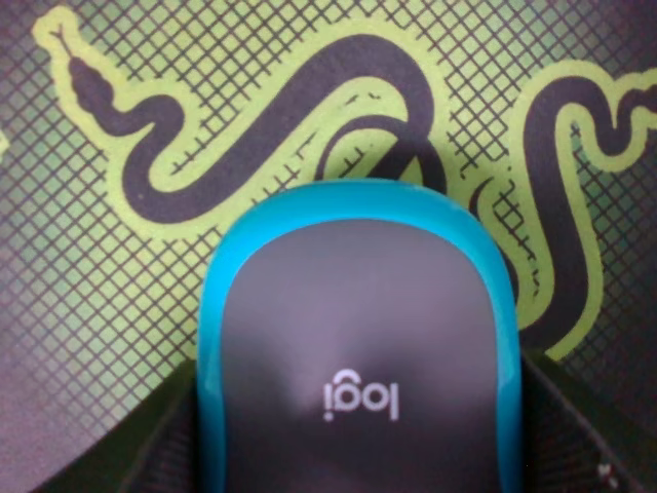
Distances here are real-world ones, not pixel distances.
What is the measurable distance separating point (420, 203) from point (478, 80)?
0.059 metres

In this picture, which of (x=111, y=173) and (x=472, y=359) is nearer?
(x=472, y=359)

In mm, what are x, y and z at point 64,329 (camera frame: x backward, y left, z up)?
(-145, 60, -20)

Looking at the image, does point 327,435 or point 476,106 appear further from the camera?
point 476,106

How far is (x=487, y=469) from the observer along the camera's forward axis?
0.297ft

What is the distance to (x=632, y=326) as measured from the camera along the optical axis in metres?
0.149

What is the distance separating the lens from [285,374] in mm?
90

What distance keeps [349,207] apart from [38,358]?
9.2 cm

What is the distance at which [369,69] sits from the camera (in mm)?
142

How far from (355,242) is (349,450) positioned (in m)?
0.030

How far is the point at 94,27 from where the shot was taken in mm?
139

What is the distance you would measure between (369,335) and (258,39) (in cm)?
8.0

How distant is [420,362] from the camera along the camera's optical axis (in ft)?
0.296

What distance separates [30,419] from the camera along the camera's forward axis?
14.6 cm

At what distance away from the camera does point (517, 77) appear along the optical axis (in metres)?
0.143

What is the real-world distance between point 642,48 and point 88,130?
0.416 feet

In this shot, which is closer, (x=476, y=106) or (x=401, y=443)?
(x=401, y=443)

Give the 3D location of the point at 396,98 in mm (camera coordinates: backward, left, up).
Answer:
(-142, -16, 33)

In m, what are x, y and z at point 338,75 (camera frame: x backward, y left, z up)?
(-0.142, -0.002, 0.038)

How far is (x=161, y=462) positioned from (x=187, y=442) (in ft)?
0.036

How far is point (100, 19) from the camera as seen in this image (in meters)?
0.139
